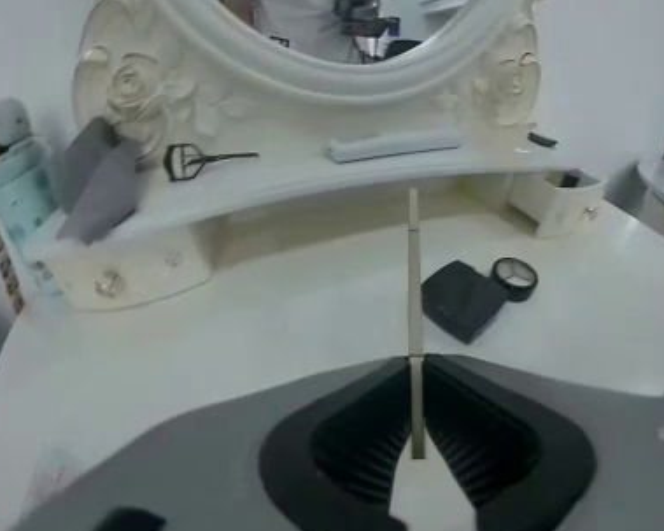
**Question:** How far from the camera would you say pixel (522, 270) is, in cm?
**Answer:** around 23 cm

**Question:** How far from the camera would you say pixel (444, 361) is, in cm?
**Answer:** around 9 cm

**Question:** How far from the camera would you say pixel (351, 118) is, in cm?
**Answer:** around 31 cm

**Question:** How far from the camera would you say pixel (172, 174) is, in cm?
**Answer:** around 25 cm

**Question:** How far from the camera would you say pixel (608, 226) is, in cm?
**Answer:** around 28 cm

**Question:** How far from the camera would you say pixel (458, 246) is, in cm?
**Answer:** around 29 cm

